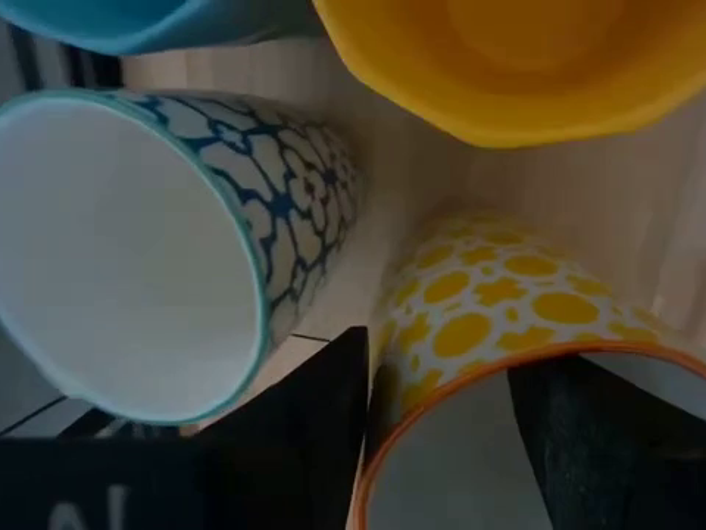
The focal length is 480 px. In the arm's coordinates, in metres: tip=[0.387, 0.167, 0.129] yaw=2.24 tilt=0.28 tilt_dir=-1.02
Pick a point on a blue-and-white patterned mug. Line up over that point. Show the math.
Blue-and-white patterned mug: pixel (150, 252)
Going straight down, the gripper lands at: (447, 353)
Offset right in the picture ≈ -0.063 m
Offset up in the picture ≈ 0.025 m
Picture right, in the arm's axes = (cos(yaw), sin(yaw)) = (cos(2.24), sin(2.24)) = (-0.620, 0.784)
Picture up, in the arm's axes = (-sin(yaw), cos(yaw)) = (-0.784, -0.620)
Move = offset right * picture right + offset up * picture up = -0.063 * (-0.620, 0.784) + 0.025 * (-0.784, -0.620) = (0.019, -0.065) m
Goal = tip + move = (0.387, 0.167) + (0.019, -0.065) = (0.406, 0.102) m
Distance to move = sqrt(0.019^2 + (-0.065)^2) = 0.068 m
Lined up before moving (within 0.02 m)? 0.068 >= 0.02, so no
